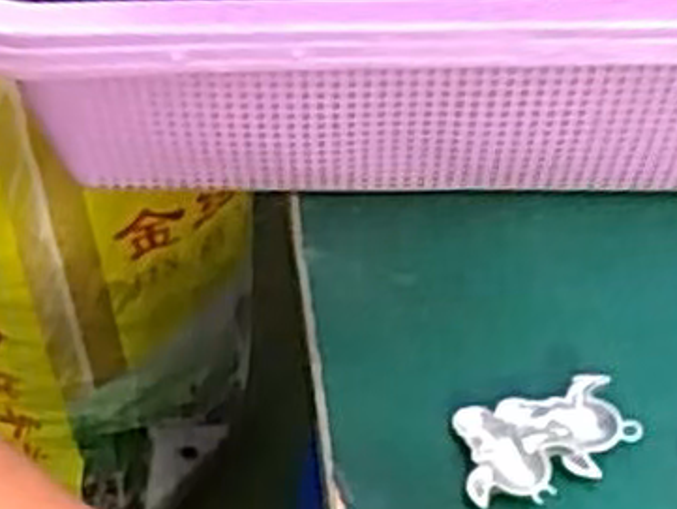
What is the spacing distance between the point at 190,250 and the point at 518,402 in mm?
610

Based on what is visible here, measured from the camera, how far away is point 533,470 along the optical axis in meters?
0.348

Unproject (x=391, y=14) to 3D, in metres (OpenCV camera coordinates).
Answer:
(0.013, -0.061, 0.346)

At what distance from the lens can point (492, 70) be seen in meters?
0.354

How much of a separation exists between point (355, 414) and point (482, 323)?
49 millimetres

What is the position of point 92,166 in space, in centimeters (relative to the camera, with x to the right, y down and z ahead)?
(-7.3, -2.6, 40.1)

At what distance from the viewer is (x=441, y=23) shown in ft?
1.125

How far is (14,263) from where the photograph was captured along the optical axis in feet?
2.933

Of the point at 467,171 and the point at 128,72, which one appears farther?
the point at 467,171

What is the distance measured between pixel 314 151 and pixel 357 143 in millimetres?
13

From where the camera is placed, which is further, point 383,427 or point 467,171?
point 467,171

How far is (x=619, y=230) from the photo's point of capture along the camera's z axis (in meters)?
0.418

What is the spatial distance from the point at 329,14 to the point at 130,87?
0.185ft

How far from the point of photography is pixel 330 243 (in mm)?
410

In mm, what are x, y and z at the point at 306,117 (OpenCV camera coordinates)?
(-9, -38, 379)

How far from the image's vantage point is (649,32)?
0.342 metres

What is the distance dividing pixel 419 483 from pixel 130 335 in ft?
2.094

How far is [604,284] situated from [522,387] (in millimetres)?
51

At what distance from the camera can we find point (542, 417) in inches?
14.12

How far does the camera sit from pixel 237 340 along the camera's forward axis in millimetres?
1058
